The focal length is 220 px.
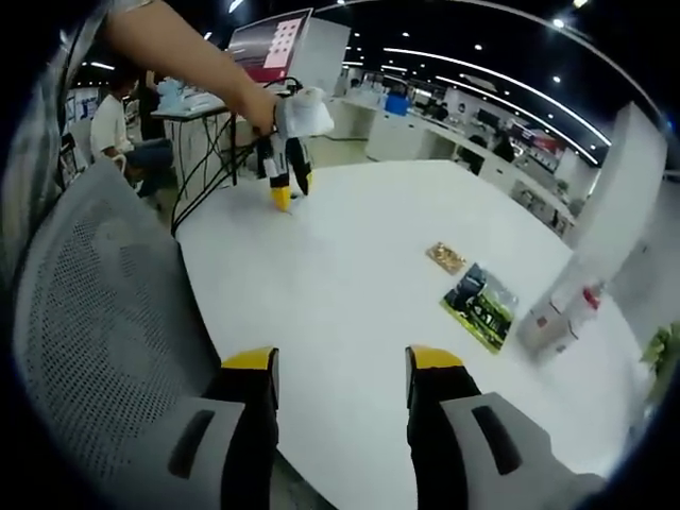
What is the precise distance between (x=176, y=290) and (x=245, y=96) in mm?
277

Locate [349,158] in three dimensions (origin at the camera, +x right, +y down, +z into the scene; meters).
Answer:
(0.098, -1.256, 2.884)

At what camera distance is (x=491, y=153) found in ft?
7.76

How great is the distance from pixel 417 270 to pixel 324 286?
146mm

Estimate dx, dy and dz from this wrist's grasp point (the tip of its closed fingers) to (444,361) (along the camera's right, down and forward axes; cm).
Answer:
(3.5, -0.6, -4.3)

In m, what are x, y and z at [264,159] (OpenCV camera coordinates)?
(-0.120, -0.141, 0.314)

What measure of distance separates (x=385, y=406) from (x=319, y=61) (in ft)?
16.31

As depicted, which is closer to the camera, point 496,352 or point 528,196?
point 496,352

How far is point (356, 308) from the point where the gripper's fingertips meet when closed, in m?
0.13

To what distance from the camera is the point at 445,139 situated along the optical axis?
102.10 inches

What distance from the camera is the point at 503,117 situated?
3632 millimetres

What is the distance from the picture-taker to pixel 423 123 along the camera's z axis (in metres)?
2.48

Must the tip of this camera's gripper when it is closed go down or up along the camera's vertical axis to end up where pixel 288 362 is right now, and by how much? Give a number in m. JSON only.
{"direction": "down", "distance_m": 0.053}

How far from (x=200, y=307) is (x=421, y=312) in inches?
10.55

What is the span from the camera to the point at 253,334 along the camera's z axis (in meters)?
0.21

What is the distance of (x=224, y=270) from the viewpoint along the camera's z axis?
25.9 cm

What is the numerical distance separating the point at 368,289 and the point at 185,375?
23.7 cm

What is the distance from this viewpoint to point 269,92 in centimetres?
26.4

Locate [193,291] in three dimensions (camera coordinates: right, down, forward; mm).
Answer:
(-177, 48, 224)

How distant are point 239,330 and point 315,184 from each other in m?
0.35

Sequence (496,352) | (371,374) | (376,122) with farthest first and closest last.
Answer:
(376,122)
(496,352)
(371,374)

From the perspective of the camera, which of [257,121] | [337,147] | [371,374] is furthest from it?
[337,147]

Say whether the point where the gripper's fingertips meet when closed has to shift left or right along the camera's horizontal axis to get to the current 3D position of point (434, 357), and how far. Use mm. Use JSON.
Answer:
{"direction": "right", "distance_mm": 31}

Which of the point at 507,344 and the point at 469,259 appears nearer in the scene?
the point at 507,344

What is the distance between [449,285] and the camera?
315 millimetres

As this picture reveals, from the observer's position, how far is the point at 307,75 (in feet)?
11.06

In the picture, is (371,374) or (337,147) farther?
(337,147)
